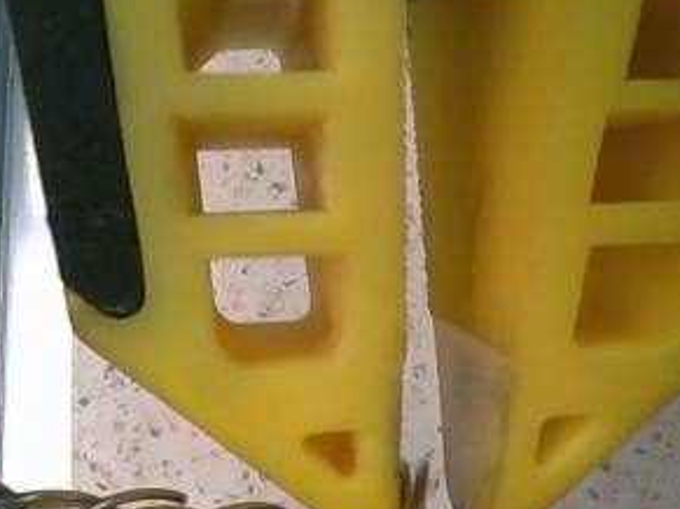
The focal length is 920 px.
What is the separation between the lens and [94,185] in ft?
0.21

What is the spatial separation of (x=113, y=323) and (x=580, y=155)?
3.7 centimetres

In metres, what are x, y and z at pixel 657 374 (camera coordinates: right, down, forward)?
(0.027, 0.010, 0.077)

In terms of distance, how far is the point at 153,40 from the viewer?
2.41 inches

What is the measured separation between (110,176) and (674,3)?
0.144 feet

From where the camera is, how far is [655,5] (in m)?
0.07

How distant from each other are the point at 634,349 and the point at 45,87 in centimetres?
5.0

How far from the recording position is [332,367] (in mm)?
73

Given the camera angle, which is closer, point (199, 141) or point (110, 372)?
point (199, 141)

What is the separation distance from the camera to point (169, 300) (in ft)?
0.23

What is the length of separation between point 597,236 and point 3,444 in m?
0.20

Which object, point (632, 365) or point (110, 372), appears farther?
point (110, 372)

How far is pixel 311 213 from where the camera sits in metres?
0.07

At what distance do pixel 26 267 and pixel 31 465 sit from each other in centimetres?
5.5

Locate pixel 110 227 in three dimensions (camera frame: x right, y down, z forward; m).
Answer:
(-0.016, -0.002, 0.066)

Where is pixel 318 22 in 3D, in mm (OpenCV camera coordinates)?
(-1, -16, 66)

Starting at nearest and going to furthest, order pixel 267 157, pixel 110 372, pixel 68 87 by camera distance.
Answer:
pixel 68 87 → pixel 110 372 → pixel 267 157

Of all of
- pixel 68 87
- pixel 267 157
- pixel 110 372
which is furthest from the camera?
pixel 267 157

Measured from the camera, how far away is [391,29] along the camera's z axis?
0.06 metres

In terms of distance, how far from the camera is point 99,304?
0.223 feet

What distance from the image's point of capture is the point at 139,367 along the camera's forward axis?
0.07 meters

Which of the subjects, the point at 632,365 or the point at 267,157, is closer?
the point at 632,365

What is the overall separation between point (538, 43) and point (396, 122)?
13 mm
